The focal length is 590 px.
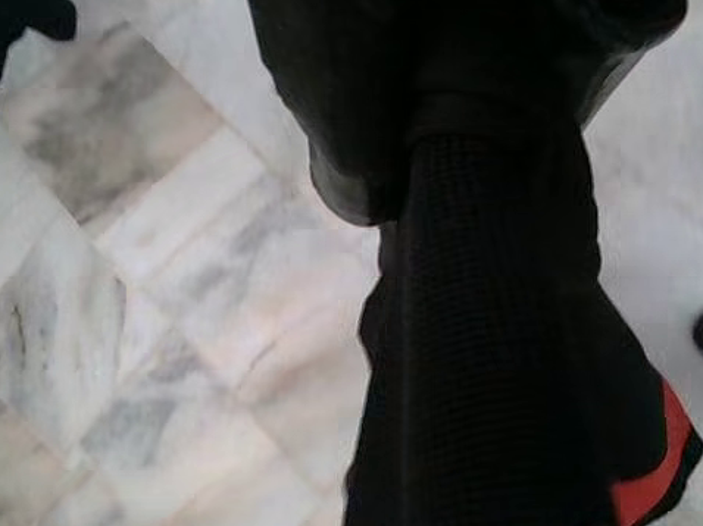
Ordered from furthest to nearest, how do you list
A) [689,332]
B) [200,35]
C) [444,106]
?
[200,35]
[689,332]
[444,106]

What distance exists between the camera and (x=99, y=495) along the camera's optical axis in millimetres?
923

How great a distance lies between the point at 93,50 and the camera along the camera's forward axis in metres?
1.024

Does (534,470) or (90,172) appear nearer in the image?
(534,470)

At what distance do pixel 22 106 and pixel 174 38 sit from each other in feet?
1.071

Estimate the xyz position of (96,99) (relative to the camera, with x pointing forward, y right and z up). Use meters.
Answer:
(1.010, -0.429, 0.276)

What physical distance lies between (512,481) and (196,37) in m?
0.999

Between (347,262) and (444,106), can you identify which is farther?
(347,262)

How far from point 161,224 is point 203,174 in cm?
10.5

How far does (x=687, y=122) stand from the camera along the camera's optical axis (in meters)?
0.675

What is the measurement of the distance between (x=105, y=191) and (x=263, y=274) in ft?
1.082

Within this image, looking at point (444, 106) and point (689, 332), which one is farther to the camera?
point (689, 332)

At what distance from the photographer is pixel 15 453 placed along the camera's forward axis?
997 mm

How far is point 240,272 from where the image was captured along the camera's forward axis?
2.878 feet

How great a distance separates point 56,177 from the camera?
1.027m

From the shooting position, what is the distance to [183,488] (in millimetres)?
871

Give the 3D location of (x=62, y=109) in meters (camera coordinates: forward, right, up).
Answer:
(1.036, -0.497, 0.264)

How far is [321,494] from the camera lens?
0.797 m

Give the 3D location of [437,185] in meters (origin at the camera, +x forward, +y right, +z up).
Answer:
(0.062, 0.009, 0.008)

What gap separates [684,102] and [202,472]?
0.811 metres

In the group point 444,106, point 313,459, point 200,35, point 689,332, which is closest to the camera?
point 444,106

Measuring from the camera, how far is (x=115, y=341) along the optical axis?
3.103 feet

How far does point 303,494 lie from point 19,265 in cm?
63.9
